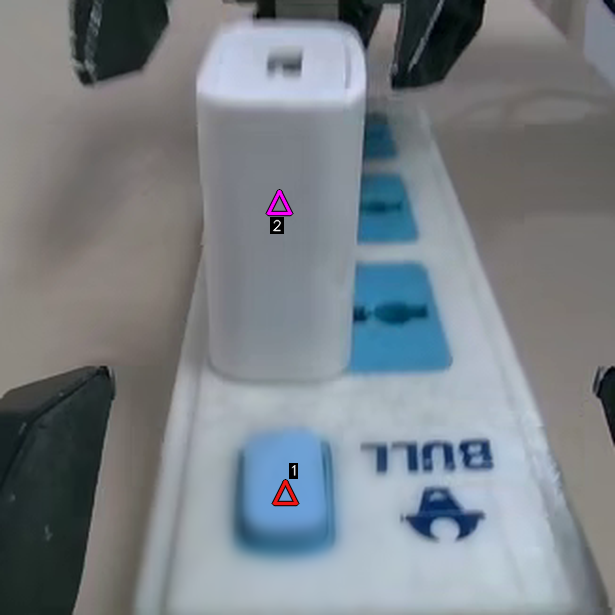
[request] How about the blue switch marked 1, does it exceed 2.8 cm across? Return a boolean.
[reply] False
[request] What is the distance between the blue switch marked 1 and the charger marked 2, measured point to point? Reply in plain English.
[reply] Straight-line distance, the blue switch marked 1 to the charger marked 2: 4.2 cm.
